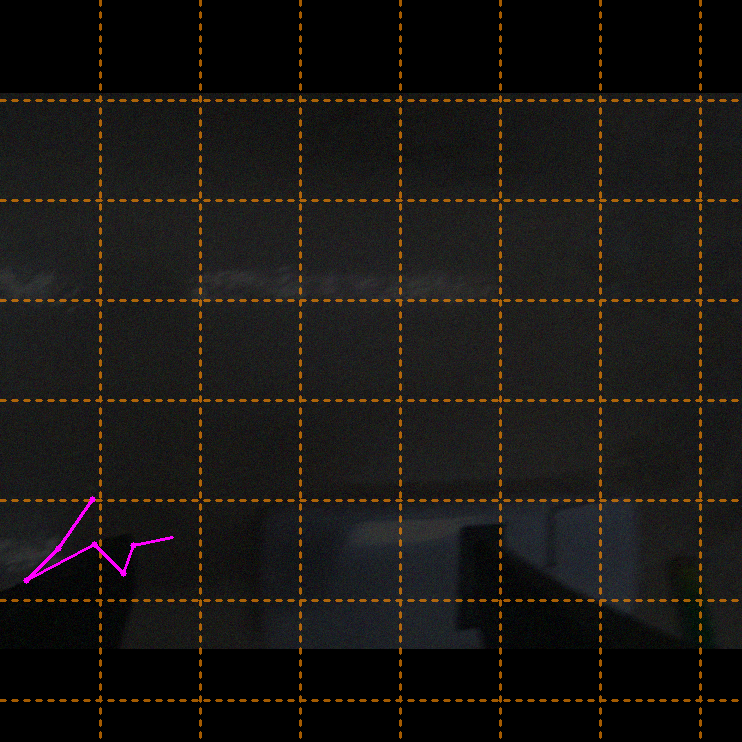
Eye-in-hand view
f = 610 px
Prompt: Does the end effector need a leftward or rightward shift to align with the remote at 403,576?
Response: right

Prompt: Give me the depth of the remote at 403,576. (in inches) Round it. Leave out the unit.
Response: 8

